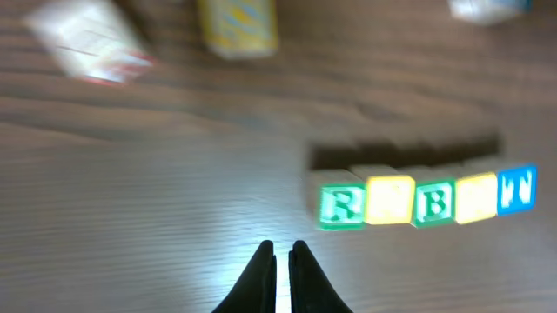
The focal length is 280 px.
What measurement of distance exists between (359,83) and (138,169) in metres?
0.151

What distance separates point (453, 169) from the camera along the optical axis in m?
0.197

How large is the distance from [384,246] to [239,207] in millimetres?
115

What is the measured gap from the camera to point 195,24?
16.4 cm

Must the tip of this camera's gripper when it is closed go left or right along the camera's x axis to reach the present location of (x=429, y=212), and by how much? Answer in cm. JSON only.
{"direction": "right", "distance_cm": 9.6}

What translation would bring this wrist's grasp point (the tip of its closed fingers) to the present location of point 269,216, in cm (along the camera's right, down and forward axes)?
(-0.7, 0.7, 9.9)

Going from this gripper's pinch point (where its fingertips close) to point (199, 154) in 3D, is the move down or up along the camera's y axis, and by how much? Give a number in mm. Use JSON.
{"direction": "up", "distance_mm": 35}

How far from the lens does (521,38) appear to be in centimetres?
20.0

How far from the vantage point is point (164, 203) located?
18.1 cm

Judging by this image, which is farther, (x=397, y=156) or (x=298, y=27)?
(x=397, y=156)

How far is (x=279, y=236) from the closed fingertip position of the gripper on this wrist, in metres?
0.106

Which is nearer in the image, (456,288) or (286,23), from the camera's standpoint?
(286,23)

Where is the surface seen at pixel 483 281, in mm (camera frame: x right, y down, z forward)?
(172, 106, 237)

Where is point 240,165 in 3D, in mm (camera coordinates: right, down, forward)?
(-26, 6, 185)

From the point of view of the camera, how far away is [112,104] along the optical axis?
0.542 feet

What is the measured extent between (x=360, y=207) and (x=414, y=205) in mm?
36

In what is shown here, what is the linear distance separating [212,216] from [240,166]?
3.9 cm

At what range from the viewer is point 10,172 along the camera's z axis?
0.535ft

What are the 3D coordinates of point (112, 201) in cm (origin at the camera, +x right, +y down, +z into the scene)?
(-10.5, 2.8, 17.6)

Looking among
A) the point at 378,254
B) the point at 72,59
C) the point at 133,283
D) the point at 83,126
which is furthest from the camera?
the point at 378,254

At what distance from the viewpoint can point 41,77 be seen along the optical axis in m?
0.157

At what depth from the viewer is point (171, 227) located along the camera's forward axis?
0.185 meters

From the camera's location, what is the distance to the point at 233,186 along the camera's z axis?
187mm

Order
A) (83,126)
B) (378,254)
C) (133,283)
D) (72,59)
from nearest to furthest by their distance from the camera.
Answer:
(72,59)
(83,126)
(133,283)
(378,254)

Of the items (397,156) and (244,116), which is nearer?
(244,116)

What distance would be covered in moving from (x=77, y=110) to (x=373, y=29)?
0.188m
